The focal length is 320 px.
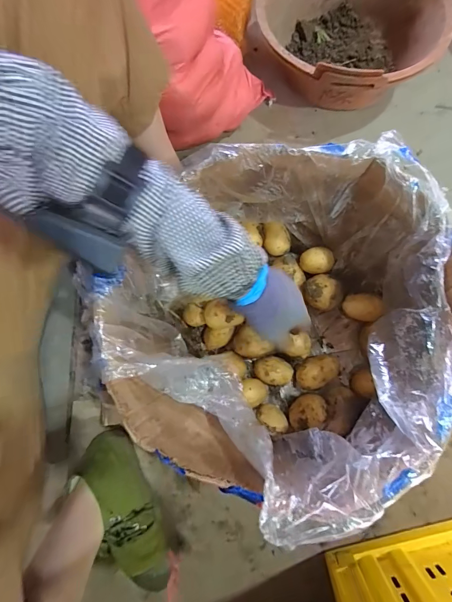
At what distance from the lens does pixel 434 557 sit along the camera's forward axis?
19.22 inches

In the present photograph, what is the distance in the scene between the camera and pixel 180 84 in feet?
1.583

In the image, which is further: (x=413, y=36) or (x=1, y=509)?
(x=413, y=36)

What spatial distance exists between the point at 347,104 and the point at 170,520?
878 mm

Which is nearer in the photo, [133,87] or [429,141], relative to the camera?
[133,87]

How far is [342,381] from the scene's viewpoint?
0.568 m

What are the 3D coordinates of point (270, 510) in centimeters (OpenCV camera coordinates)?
(4.6, 19.7, 32.0)

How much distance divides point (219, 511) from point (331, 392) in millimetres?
287

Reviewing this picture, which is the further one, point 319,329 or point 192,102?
point 319,329

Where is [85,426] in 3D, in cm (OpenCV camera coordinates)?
(-25.1, 22.5, 63.5)

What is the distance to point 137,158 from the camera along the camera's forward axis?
0.844 feet

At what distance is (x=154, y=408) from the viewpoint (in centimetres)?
41.9

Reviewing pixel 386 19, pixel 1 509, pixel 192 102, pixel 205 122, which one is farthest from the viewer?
pixel 386 19

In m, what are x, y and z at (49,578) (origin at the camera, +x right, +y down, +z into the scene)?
(-0.191, 0.304, 0.405)

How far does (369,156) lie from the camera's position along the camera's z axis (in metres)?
0.392

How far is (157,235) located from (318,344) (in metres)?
0.416

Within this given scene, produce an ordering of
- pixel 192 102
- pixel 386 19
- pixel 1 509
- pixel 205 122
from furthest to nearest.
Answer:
pixel 386 19 > pixel 205 122 > pixel 192 102 > pixel 1 509

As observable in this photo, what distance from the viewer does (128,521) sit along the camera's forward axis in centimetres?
51.8

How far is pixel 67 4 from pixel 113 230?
0.250m

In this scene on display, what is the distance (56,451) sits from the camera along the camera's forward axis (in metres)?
0.453

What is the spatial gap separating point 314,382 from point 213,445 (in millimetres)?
208

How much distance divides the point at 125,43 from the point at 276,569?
0.794 m

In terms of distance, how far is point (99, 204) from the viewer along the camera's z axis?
10.27 inches
